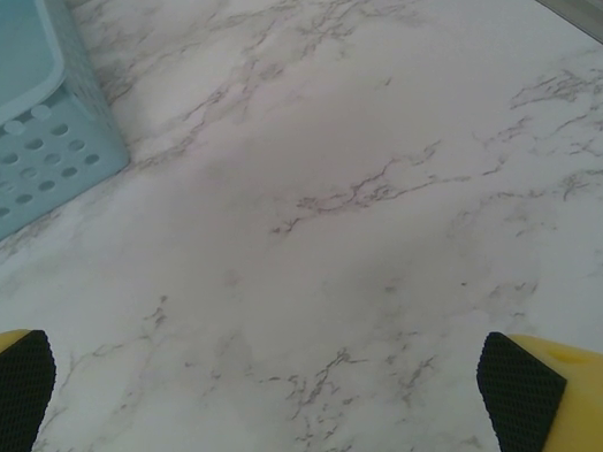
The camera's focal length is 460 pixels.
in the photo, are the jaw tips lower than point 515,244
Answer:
yes
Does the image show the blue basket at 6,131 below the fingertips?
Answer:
no
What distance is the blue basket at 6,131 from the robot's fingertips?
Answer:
approximately 17.8 cm
